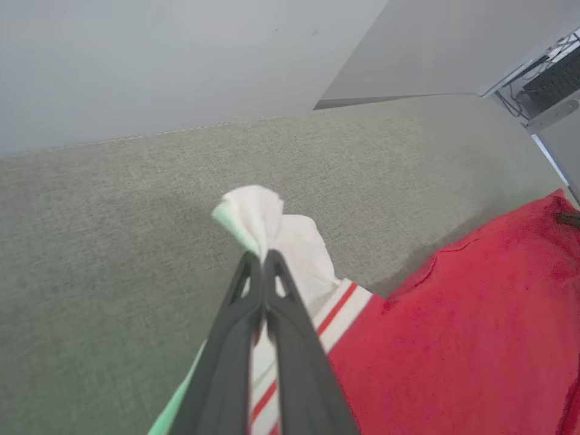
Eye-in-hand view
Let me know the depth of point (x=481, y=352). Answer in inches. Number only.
8.7
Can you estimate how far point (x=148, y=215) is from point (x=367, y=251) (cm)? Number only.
15.9
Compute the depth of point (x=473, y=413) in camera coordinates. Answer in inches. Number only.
7.8
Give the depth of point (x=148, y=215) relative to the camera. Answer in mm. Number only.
174
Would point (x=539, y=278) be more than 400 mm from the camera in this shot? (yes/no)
no
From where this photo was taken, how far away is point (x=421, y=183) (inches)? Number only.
12.3
